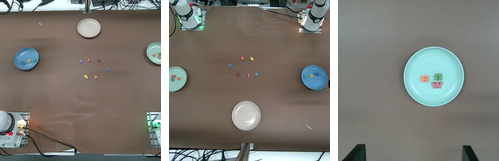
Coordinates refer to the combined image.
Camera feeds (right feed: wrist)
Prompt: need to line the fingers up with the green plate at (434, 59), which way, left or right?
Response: right

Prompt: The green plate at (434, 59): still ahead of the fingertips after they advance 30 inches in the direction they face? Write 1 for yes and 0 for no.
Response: 0

